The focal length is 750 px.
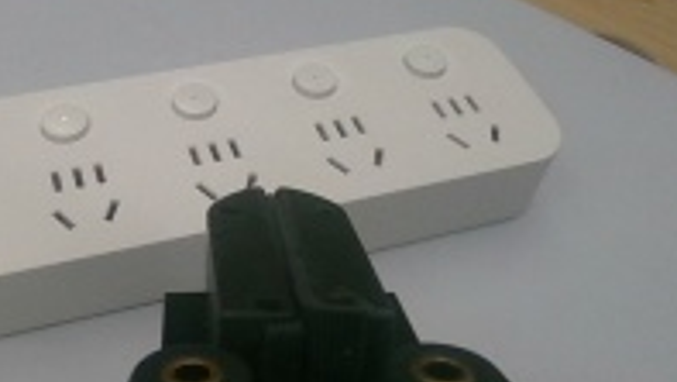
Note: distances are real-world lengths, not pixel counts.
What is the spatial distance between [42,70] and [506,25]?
8.07 inches

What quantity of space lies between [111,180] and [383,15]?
17.2 centimetres

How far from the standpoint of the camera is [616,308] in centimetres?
26.5

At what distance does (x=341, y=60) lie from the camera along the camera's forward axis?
0.880 feet

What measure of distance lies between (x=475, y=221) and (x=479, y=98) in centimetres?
4.2

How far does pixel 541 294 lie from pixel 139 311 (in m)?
0.131

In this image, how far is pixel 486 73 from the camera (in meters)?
0.278

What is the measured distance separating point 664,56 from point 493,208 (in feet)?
0.576

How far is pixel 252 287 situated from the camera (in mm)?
79

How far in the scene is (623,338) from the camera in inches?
10.12

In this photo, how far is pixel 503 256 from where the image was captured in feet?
0.882

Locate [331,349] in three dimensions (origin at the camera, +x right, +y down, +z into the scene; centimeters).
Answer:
(-0.1, 1.6, 7.5)

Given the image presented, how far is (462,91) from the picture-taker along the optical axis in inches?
10.61

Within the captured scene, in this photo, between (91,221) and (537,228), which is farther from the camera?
(537,228)

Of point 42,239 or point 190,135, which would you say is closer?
point 42,239

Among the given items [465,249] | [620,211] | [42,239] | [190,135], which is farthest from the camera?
[620,211]

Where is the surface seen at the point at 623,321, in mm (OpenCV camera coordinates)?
(89, 42, 262)

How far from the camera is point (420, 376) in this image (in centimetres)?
7.2

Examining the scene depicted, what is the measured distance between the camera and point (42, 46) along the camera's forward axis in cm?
28.7

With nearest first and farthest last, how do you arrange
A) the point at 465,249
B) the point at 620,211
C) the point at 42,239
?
the point at 42,239 < the point at 465,249 < the point at 620,211

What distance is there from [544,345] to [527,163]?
0.057m

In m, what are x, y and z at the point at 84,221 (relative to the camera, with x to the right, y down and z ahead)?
(-0.072, 0.009, 0.203)
